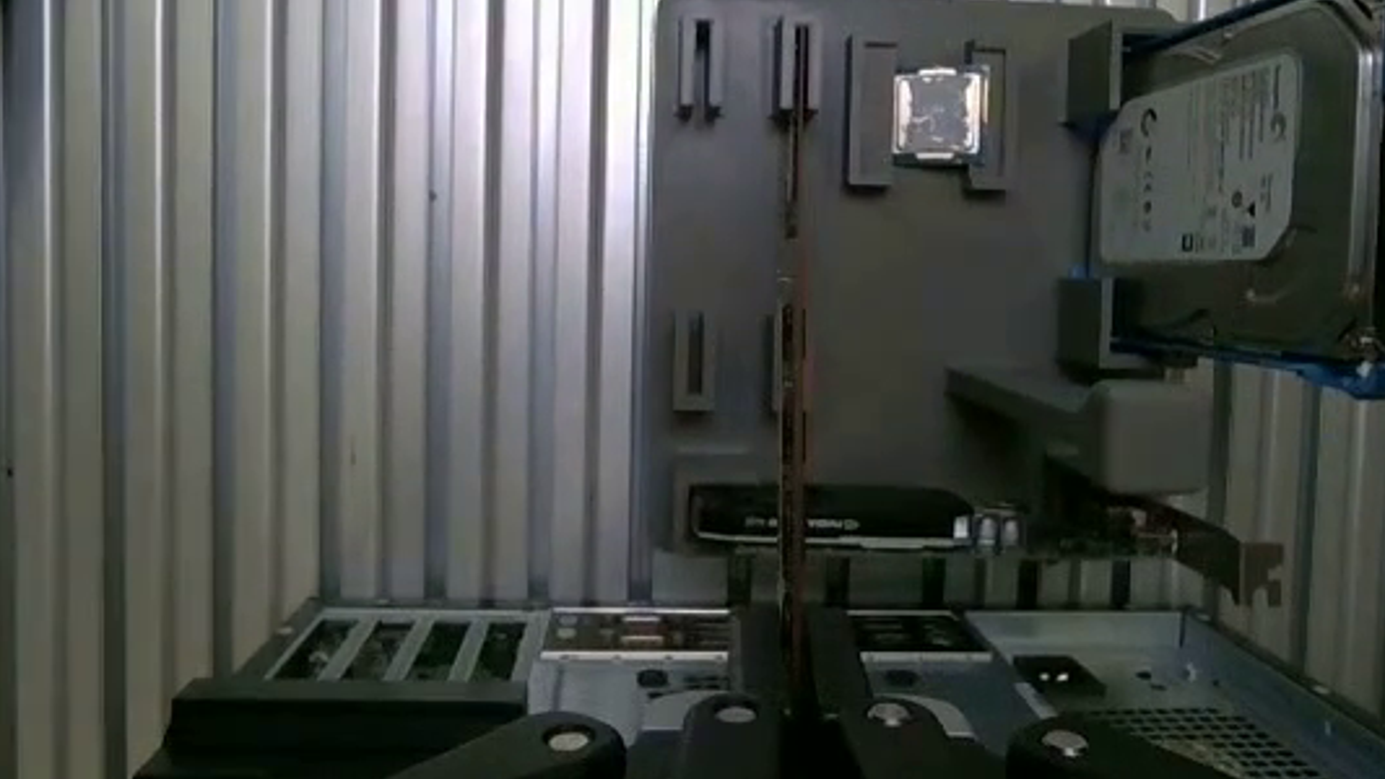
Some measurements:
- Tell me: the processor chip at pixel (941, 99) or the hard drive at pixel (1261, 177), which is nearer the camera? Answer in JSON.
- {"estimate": "hard drive"}
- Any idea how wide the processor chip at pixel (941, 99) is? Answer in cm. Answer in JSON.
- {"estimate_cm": 3.3}
